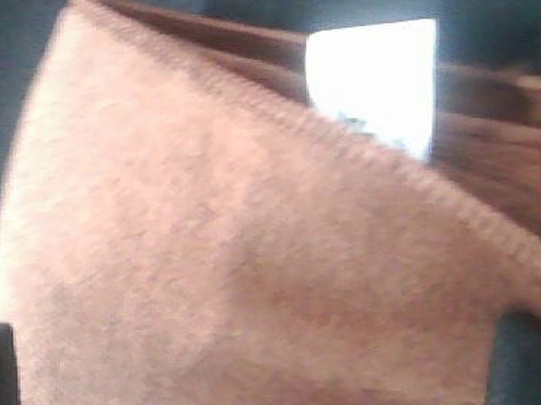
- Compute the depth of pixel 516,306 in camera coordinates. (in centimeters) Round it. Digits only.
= 12
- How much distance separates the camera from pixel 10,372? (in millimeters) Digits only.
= 115
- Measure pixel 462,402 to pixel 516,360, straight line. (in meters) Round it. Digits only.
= 0.02
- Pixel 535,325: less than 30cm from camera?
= yes
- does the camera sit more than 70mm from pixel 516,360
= yes
